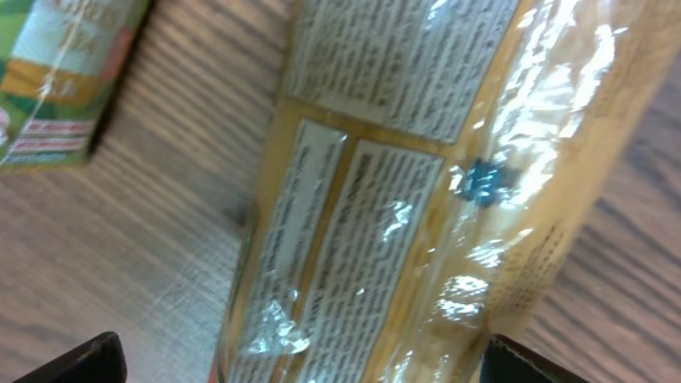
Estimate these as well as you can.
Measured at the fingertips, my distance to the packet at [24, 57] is 3.6 inches.
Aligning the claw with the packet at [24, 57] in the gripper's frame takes 2.4 inches to the left and 2.6 inches up.
